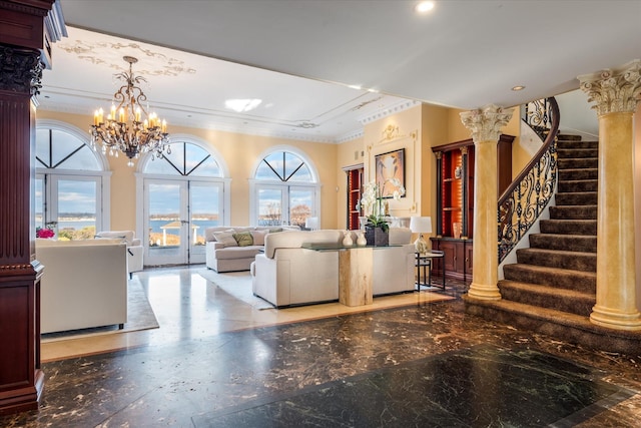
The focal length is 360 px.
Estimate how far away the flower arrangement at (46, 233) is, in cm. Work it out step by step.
Edges: (36, 233), (55, 233)
True size ≈ 25.6 cm
Apparent size = 55 − 36 = 19 px
Distance = focal length × true size ÷ apparent size = 360 × 25.6 ÷ 19 = 485.1 cm
